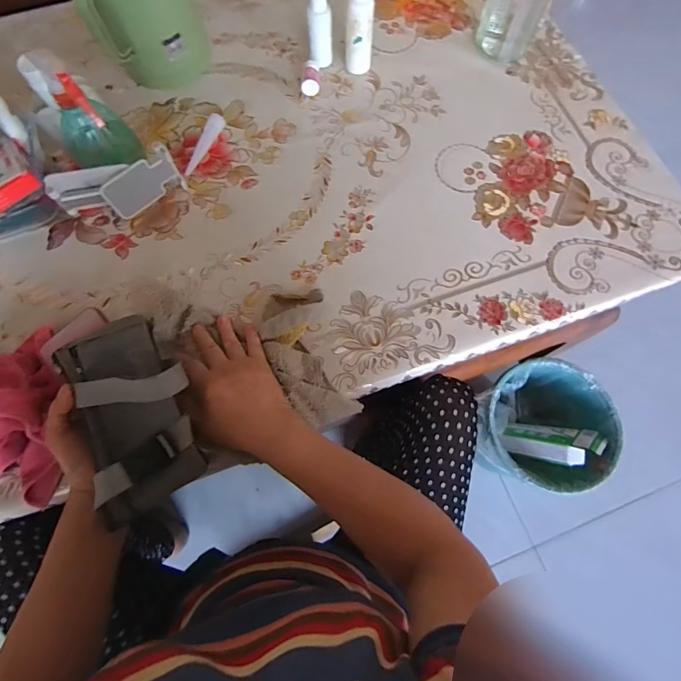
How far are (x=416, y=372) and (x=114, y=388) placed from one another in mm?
320

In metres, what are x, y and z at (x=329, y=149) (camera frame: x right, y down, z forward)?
(-0.015, -0.275, 0.563)

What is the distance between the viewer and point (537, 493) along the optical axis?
91.2 cm

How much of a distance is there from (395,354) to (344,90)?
426mm

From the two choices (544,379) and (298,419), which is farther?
(544,379)

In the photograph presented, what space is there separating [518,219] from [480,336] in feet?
0.58

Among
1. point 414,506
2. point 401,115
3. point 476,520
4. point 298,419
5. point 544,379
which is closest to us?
point 414,506

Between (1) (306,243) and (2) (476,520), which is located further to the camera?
(2) (476,520)

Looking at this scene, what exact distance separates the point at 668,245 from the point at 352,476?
1.644ft

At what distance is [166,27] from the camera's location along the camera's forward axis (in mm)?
552

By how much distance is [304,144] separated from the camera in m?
0.57

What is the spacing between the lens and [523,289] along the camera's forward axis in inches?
19.58

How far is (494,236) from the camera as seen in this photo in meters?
0.52

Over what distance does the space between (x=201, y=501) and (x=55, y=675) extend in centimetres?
54.9

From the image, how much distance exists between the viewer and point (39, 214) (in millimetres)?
521

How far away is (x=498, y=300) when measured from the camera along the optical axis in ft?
1.61

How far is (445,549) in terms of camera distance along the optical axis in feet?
1.10

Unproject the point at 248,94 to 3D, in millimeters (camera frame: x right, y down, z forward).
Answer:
(-142, -381, 602)

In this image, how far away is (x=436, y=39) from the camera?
62.8 cm

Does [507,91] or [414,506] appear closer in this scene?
[414,506]

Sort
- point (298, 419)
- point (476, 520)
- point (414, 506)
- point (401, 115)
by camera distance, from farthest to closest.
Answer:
point (476, 520), point (401, 115), point (298, 419), point (414, 506)

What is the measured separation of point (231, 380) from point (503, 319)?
0.33 metres

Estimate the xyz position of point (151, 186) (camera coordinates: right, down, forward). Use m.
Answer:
(-0.250, -0.205, 0.519)
